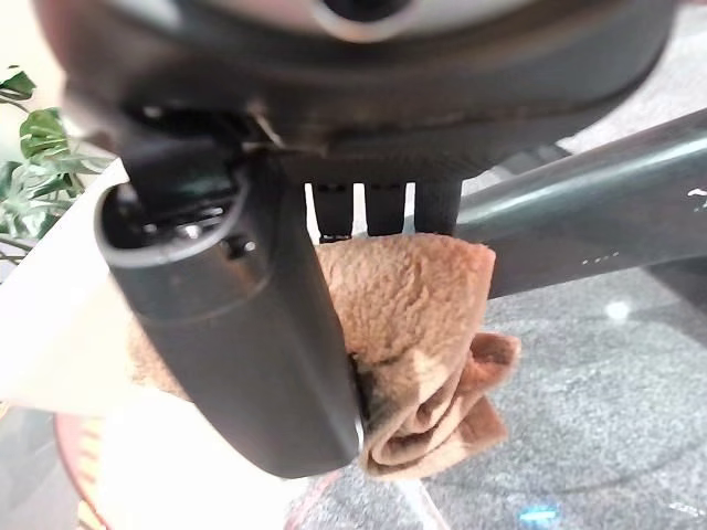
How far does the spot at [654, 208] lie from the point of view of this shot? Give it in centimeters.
About 14.4 cm.
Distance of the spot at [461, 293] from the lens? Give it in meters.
Somewhere near 0.080 m.
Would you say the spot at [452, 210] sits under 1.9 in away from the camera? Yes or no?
no
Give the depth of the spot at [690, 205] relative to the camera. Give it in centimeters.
About 14.1 cm.
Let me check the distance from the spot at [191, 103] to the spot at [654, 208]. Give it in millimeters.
My estimate is 182 mm.
